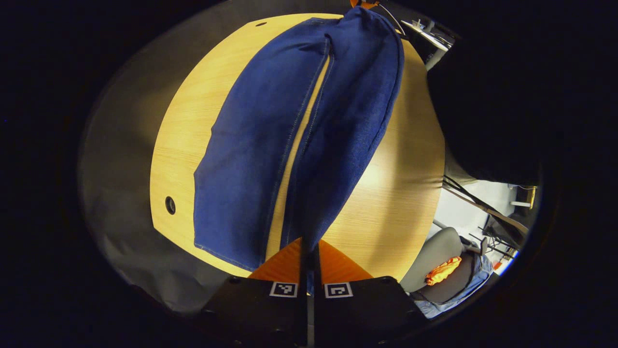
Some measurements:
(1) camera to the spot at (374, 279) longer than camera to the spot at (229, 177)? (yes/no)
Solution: No.
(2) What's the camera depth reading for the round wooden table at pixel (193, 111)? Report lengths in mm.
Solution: 184 mm.
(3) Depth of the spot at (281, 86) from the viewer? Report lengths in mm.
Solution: 154 mm.
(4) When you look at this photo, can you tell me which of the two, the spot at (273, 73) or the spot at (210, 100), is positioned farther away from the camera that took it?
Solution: The spot at (210, 100).
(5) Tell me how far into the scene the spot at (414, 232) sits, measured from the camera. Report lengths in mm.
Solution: 152 mm.
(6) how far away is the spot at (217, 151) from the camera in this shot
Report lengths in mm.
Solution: 166 mm.
